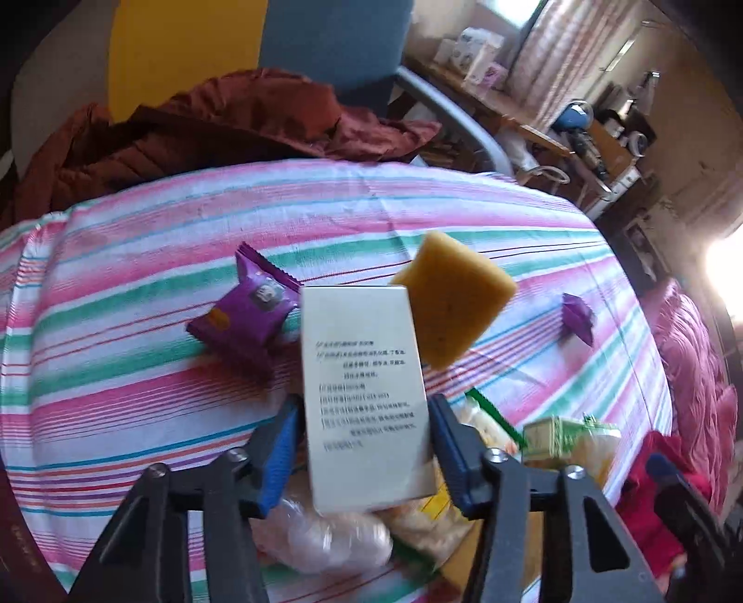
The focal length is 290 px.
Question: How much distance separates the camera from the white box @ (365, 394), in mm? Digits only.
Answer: 109

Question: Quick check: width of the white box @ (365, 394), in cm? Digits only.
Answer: 4.8

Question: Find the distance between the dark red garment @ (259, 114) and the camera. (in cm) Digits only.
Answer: 24.9

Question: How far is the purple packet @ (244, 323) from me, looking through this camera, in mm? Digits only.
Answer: 132

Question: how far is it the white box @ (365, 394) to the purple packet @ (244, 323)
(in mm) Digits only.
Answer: 70

